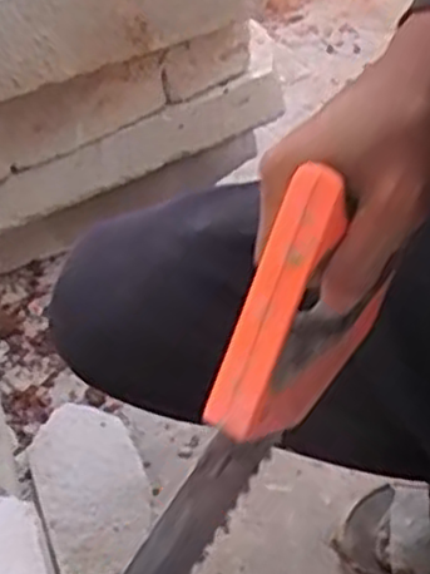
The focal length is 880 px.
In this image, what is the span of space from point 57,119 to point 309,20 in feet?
2.484

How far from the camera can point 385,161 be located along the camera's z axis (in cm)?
36.0

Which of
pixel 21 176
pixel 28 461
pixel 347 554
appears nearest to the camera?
pixel 347 554

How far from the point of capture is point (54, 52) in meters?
0.857

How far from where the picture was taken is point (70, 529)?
78.7cm

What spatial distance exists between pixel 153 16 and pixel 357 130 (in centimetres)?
61.1

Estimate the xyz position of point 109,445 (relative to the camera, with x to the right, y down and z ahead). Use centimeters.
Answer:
(-10.3, 15.6, 86.1)

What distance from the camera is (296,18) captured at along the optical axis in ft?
5.021

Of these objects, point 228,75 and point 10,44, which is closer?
point 10,44

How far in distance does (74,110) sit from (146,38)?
108 millimetres

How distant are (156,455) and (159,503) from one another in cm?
5.7

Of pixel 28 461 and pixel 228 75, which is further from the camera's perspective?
pixel 228 75

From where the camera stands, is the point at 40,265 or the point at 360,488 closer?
the point at 360,488

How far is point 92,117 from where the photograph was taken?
37.16 inches

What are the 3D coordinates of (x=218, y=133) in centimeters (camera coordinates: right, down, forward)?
(0.5, -18.7, 107.3)

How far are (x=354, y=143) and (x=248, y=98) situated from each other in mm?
734

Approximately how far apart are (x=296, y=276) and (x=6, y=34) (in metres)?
0.551

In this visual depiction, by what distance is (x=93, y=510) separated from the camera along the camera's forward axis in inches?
31.68

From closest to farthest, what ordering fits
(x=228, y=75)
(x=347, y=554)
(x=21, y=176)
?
(x=347, y=554) < (x=21, y=176) < (x=228, y=75)

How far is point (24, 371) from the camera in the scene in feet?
3.168

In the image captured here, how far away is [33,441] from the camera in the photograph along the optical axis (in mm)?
864

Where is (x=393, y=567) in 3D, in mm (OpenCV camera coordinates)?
(149, 235, 726)

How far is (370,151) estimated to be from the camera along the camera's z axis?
0.359 metres
